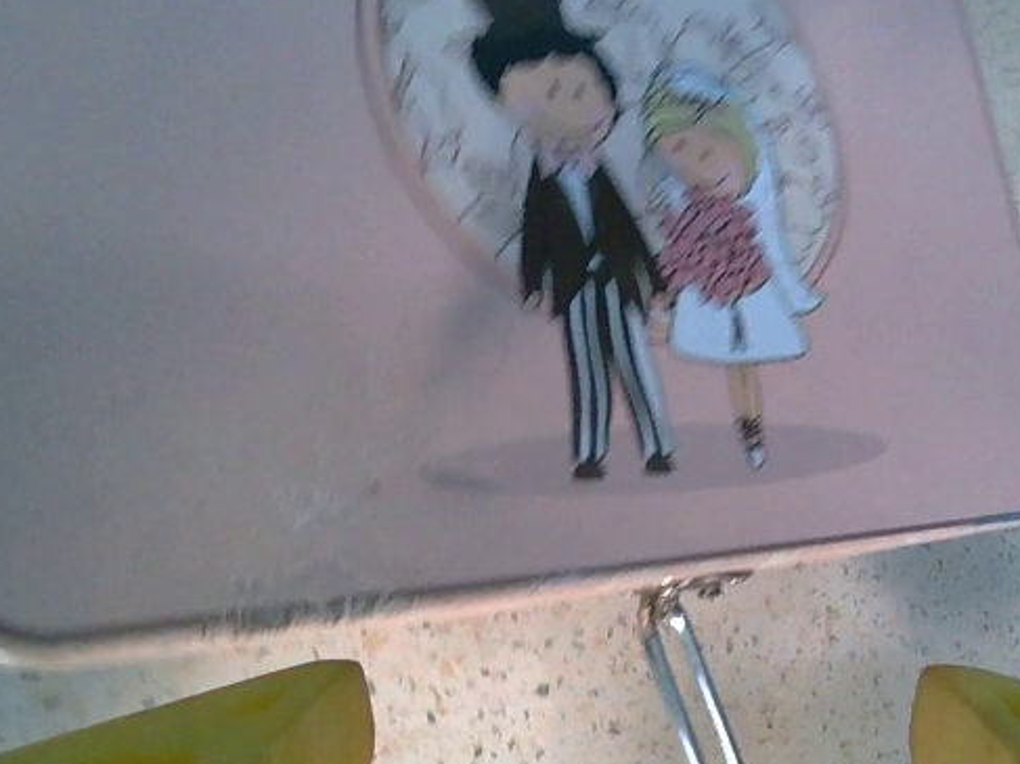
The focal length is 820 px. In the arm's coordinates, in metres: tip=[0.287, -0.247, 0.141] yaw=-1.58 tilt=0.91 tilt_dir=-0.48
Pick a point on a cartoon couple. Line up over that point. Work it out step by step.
Cartoon couple: at (723, 279)
Going straight down, the gripper lands at: (498, 696)
Error right in the image: about 0.044 m
Error up in the image: about 0.084 m
Image right, in the arm's axes = (cos(yaw), sin(yaw)) = (cos(-1.58), sin(-1.58)) = (-0.009, -1.000)
Image up, in the arm's axes = (-sin(yaw), cos(yaw)) = (1.000, -0.009)
Move = error right * image right + error up * image up = 0.044 * (-0.009, -1.000) + 0.084 * (1.000, -0.009) = (0.084, -0.045) m
Target = tip + move = (0.287, -0.247) + (0.084, -0.045) = (0.371, -0.292) m
Distance to move = sqrt(0.084^2 + (-0.045)^2) = 0.095 m
Lined up before moving (within 0.02 m)? 0.095 >= 0.02, so no
